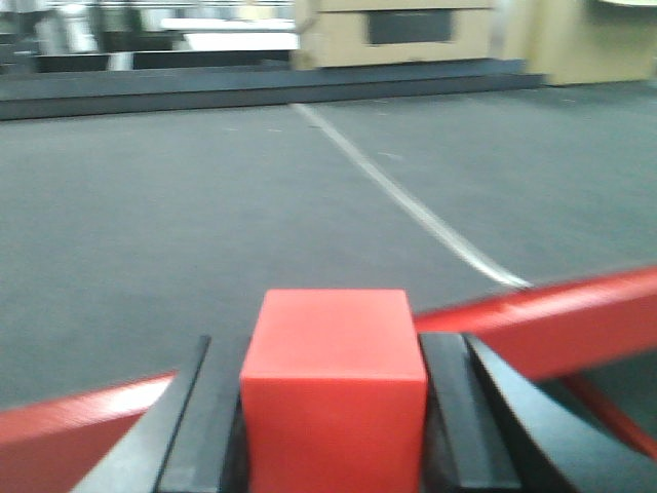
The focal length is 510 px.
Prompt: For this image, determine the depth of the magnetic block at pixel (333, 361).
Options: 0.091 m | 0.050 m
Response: 0.091 m

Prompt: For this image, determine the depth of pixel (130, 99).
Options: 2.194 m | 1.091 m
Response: 1.091 m

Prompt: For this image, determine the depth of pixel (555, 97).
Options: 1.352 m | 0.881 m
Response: 1.352 m

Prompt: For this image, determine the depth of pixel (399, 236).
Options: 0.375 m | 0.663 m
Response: 0.663 m

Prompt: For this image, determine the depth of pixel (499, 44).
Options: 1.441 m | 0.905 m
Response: 1.441 m

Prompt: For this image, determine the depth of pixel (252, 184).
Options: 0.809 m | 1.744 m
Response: 0.809 m

